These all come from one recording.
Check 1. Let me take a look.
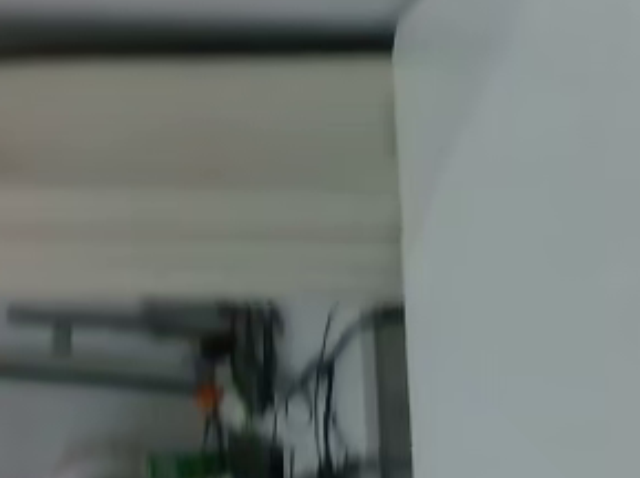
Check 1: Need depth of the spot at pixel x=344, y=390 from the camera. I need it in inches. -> 57.8
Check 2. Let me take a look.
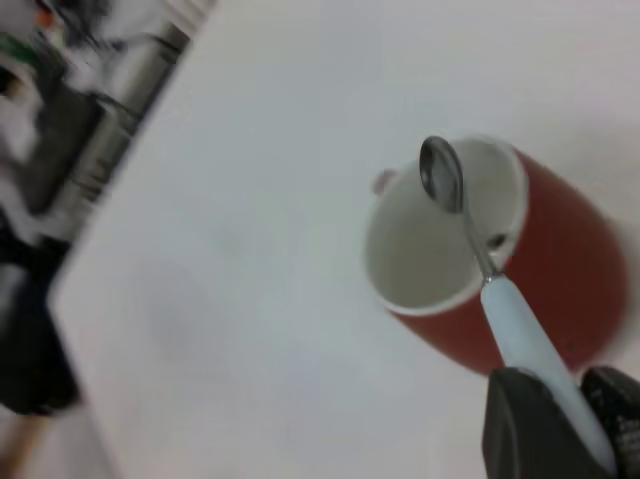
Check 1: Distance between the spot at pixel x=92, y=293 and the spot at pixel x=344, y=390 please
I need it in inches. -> 22.7
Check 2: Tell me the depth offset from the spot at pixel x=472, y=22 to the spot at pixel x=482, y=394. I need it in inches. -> -4.5
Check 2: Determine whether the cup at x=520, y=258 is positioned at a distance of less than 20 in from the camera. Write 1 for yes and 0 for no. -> 1
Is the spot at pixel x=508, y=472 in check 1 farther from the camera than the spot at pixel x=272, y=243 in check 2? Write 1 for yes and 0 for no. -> 1
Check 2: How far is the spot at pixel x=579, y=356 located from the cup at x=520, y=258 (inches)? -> 2.9
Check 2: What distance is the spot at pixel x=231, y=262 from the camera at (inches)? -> 20.4
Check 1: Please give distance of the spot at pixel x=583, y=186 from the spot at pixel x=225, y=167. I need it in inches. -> 13.2
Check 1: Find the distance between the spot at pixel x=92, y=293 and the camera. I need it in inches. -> 36.9
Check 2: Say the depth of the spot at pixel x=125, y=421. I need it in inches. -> 21.7
